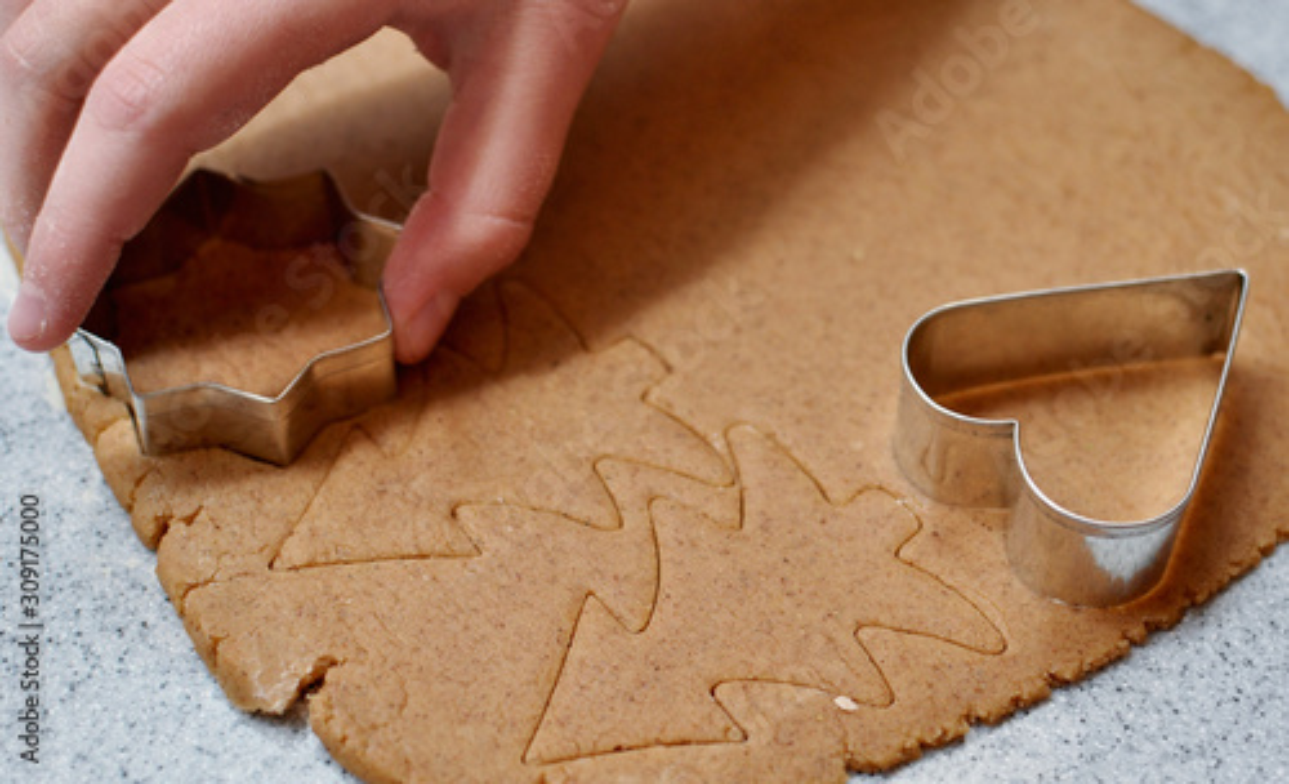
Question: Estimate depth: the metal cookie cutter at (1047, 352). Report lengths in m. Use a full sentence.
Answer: Seen from the camera, the metal cookie cutter at (1047, 352) lies at a depth of 0.341 m.

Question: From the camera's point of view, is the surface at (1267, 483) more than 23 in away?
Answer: No.

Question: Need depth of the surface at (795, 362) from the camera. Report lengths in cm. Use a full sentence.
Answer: From the viewpoint of this photo, the surface at (795, 362) is 34.5 cm away.

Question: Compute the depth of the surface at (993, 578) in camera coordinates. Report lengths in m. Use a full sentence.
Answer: The depth of the surface at (993, 578) is 0.315 m.

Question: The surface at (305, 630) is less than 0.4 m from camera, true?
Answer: Yes.

